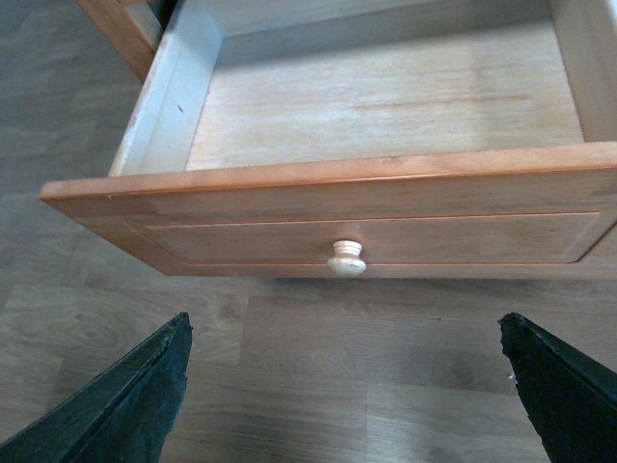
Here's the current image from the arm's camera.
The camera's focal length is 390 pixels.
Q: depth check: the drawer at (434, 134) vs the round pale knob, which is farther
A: Farther: the drawer
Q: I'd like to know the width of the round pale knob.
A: Something like 19 mm.
